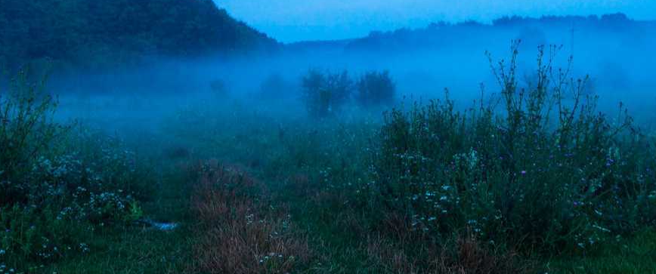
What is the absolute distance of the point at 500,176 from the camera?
14.5 feet

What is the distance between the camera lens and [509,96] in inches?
204

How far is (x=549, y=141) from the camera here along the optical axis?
553 centimetres

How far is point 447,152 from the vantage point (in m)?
5.70

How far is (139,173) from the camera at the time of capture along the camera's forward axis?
7513mm

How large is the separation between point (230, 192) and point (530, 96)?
428 cm

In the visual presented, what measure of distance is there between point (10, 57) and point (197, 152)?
25082 millimetres

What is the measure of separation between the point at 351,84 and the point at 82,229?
21.8 m

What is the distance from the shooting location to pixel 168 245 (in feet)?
15.5

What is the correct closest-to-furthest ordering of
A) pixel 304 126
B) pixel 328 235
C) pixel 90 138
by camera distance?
pixel 328 235, pixel 90 138, pixel 304 126

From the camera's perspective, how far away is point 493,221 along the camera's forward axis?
4.23m

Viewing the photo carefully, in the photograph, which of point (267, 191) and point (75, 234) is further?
point (267, 191)

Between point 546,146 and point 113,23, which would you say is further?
point 113,23

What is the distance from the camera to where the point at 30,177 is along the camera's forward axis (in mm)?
5554

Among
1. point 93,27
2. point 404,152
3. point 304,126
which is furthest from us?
point 93,27

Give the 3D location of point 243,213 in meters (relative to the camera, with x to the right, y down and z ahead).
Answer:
(-0.97, 0.89, 5.36)

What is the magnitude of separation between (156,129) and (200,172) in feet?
34.9

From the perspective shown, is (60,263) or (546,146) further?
(546,146)

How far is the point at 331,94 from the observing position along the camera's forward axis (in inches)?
837

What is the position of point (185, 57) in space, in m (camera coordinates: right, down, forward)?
(-13.46, -7.61, 43.42)

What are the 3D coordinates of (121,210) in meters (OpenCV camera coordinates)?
(-2.51, 0.89, 5.72)

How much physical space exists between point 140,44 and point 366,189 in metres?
39.6

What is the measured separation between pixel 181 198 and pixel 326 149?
14.3ft
